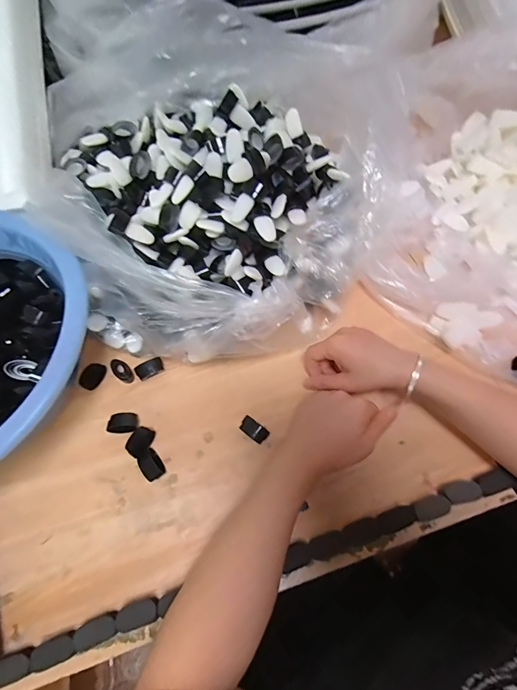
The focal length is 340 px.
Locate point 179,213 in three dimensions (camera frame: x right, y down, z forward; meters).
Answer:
(-0.096, -0.160, 0.420)

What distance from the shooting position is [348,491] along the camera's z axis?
37.1 cm

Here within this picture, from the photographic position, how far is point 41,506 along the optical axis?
1.243 ft

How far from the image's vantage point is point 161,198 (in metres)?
0.420

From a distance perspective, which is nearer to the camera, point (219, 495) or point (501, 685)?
point (501, 685)

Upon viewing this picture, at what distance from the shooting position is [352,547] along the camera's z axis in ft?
1.144

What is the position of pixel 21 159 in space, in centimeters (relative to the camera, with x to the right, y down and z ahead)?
(-31.0, -24.2, 45.0)

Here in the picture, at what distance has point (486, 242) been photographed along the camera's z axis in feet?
1.589

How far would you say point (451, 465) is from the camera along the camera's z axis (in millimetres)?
387

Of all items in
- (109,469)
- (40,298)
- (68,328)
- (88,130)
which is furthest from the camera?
(88,130)

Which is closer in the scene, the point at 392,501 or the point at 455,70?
the point at 392,501

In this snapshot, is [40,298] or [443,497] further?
[40,298]

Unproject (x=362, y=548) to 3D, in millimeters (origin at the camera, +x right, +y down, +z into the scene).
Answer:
(106, 207, 350)

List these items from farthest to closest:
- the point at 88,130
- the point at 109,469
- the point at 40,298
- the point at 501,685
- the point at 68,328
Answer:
the point at 88,130
the point at 40,298
the point at 109,469
the point at 68,328
the point at 501,685

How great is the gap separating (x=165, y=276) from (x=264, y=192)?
0.155m

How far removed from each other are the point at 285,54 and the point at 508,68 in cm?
32.6

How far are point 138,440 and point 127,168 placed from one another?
33.9cm

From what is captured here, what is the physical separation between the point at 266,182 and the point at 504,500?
45.6 centimetres

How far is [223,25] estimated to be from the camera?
17.62 inches

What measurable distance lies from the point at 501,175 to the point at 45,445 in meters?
0.704

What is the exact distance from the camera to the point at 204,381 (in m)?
0.439

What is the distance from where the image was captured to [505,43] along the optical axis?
0.473 metres

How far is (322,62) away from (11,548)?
645 millimetres
